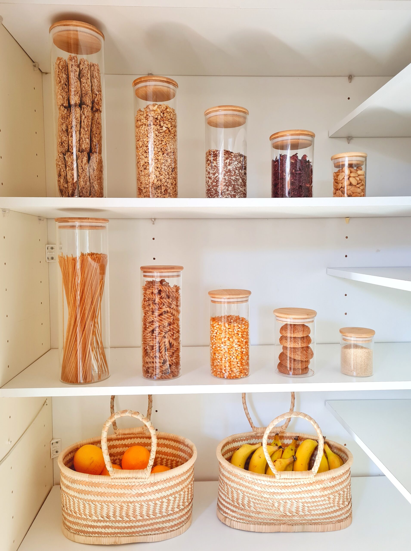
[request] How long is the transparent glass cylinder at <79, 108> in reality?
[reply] 31.2 centimetres
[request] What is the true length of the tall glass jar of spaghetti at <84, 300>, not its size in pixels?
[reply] 30.8 centimetres
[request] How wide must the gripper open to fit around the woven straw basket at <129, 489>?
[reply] 29.6 centimetres
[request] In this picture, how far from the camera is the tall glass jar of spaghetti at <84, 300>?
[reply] 107.0 centimetres
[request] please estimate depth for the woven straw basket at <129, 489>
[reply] 111.2 centimetres
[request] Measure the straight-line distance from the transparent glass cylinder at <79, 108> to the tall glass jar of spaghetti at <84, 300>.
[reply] 34.8 centimetres
